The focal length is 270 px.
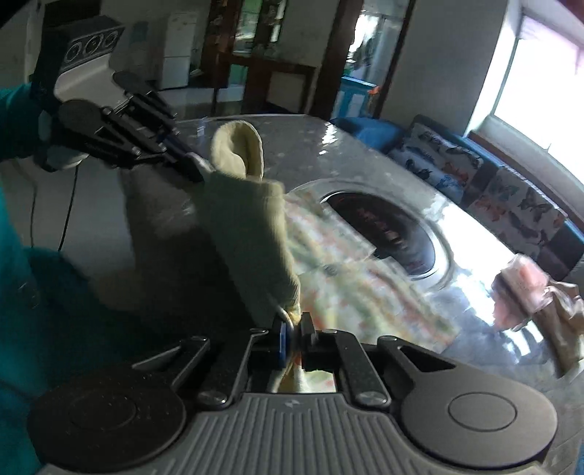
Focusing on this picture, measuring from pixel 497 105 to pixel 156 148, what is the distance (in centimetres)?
296.0

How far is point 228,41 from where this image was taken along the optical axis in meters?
3.450

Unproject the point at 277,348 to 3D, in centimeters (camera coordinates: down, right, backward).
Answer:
(3.5, -0.5, -9.6)

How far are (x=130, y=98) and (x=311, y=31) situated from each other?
310.1 cm

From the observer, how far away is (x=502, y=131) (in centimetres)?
176.2

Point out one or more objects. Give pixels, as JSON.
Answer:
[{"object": "teal sleeve", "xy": [15, 121]}]

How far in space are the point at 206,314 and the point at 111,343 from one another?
11.0 centimetres

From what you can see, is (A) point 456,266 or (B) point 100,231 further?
(A) point 456,266

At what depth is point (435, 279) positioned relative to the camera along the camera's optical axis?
395 mm

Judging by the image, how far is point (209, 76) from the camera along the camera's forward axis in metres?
3.736

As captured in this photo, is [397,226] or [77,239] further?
[397,226]

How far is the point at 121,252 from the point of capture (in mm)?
308

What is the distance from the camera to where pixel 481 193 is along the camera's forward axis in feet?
5.028

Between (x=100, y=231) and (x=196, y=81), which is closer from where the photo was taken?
(x=100, y=231)

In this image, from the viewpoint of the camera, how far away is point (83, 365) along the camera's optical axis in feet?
0.635

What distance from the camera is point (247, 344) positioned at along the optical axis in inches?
3.43

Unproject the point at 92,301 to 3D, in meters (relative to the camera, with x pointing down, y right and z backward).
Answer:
(0.056, -0.231, -0.247)

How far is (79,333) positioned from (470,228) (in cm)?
77.5
